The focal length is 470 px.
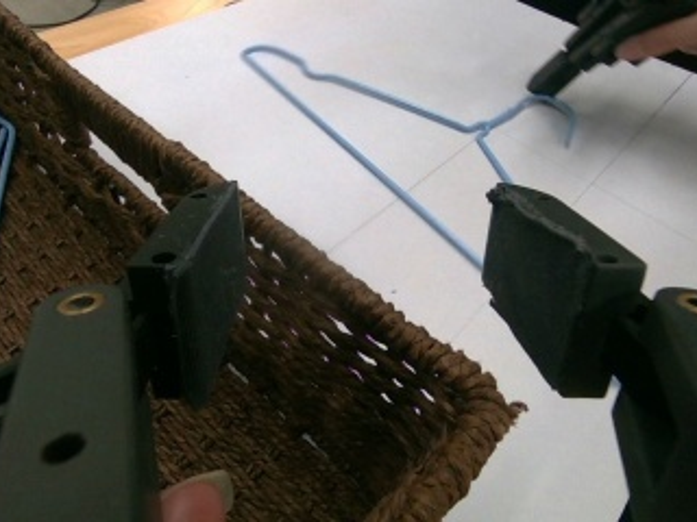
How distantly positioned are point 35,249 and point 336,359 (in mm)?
211

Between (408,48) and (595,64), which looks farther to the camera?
(408,48)

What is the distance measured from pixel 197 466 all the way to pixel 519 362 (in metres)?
0.176

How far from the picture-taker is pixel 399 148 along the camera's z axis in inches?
14.55

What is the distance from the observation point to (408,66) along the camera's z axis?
1.468ft

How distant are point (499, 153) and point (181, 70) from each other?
277 millimetres

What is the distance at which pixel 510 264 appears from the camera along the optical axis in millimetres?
104

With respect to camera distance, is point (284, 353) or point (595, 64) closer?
point (284, 353)

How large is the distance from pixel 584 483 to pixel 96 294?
240mm

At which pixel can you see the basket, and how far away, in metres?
(92, 120), 0.205 metres

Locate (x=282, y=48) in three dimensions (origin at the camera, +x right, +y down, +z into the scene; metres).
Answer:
(-0.062, -0.197, 0.436)

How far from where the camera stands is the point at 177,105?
37.2 cm

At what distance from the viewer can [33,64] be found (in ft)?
0.709

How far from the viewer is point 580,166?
382 mm

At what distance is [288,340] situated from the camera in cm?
17.8

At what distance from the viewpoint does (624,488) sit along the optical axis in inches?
9.03

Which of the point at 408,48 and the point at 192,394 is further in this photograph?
the point at 408,48

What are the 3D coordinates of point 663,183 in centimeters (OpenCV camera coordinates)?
(24.9, -6.1, 38.0)
